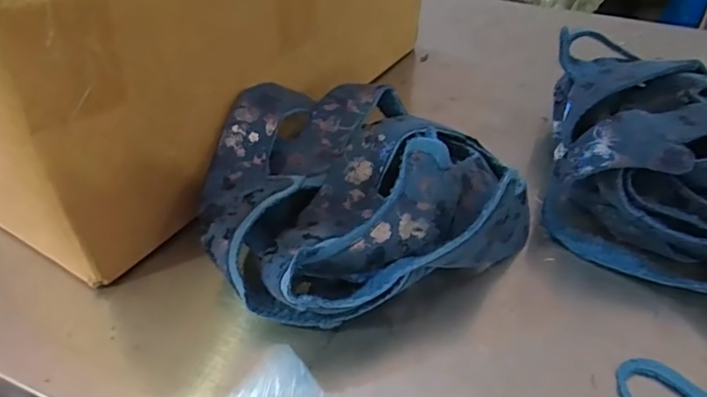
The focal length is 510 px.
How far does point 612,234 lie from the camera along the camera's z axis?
417 mm

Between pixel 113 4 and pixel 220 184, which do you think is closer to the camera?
pixel 113 4

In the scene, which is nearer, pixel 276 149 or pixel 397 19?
pixel 276 149

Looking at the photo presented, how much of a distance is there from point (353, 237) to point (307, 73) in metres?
0.20

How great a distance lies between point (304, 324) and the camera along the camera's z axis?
33.2 cm

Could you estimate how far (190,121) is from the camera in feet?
1.23

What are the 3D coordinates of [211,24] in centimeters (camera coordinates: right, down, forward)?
(-9.8, -12.0, 35.5)

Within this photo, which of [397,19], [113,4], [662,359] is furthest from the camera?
[397,19]

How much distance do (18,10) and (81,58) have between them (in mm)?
39

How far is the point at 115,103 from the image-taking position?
315 mm

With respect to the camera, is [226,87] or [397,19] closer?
[226,87]

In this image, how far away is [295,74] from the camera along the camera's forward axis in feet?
1.51

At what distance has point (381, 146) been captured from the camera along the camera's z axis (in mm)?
431

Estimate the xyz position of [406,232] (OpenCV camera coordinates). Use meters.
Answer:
(0.036, 0.023, 0.350)

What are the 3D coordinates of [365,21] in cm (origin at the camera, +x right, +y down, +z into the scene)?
(1.3, -18.9, 54.9)

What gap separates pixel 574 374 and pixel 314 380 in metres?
0.16

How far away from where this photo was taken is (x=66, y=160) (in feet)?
0.99

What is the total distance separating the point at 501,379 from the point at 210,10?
12.10 inches

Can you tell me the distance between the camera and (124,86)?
31.6 cm

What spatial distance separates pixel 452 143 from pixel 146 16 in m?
0.27

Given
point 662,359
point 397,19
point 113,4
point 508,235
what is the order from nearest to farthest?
point 113,4 < point 662,359 < point 508,235 < point 397,19

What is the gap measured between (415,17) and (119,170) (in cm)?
46.4

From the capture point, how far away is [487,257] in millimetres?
380
